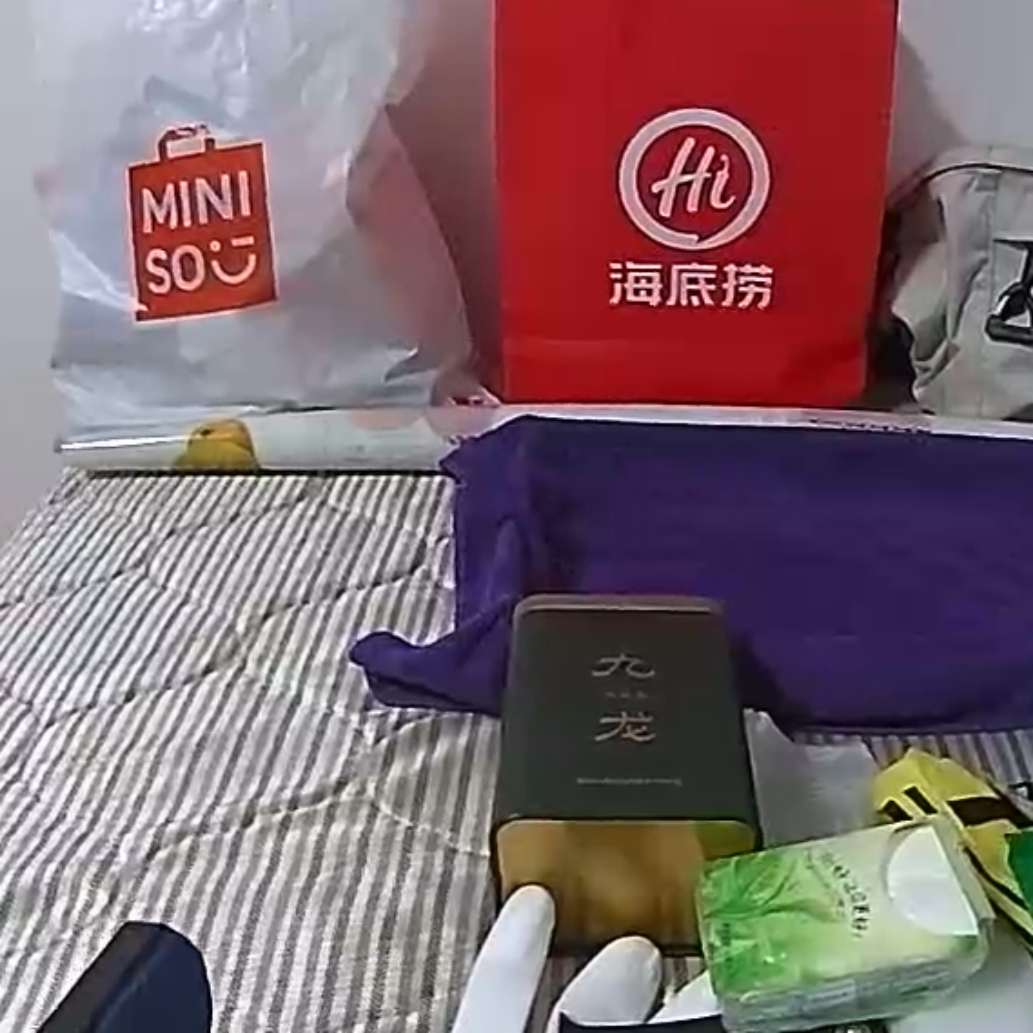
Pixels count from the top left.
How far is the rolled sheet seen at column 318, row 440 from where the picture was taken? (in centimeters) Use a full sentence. The range from the camera to the rolled sheet seen at column 318, row 440 is 59.5 cm.
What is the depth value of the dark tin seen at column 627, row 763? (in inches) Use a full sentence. Seen from the camera, the dark tin seen at column 627, row 763 lies at a depth of 13.2 in.
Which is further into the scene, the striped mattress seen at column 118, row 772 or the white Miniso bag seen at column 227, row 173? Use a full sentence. Measured from the camera, the farther of the striped mattress seen at column 118, row 772 and the white Miniso bag seen at column 227, row 173 is the white Miniso bag.
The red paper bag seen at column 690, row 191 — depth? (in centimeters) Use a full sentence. From where the picture was taken, the red paper bag seen at column 690, row 191 is about 60.5 cm away.
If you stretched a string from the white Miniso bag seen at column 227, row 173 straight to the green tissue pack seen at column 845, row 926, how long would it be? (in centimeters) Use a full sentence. The distance separating the white Miniso bag seen at column 227, row 173 and the green tissue pack seen at column 845, row 926 is roughly 48.4 cm.
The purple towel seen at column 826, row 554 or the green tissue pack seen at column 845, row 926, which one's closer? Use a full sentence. Between the green tissue pack seen at column 845, row 926 and the purple towel seen at column 826, row 554, the one that comes first in depth is the green tissue pack.
